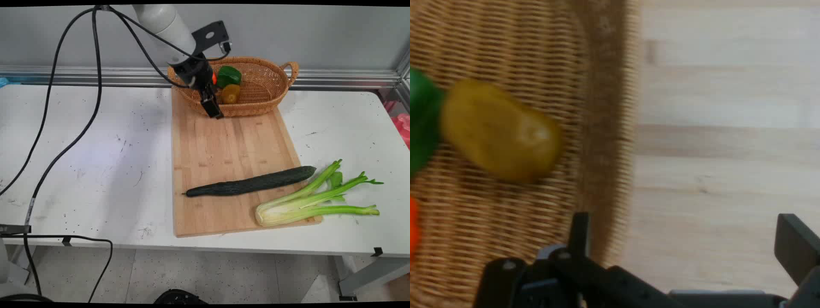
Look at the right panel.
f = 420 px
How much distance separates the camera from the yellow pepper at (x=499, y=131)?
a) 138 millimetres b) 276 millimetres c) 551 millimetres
b
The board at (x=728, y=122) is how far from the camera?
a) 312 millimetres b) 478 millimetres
a
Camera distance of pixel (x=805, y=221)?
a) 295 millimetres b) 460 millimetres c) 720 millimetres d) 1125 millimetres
a
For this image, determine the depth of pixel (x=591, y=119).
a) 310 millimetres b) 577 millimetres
a
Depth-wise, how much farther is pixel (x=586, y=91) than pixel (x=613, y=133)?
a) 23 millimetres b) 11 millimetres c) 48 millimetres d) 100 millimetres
c
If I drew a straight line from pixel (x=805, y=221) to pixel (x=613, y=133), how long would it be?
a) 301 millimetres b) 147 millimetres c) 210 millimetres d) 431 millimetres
b
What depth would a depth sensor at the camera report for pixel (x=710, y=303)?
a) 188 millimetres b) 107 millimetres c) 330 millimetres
b
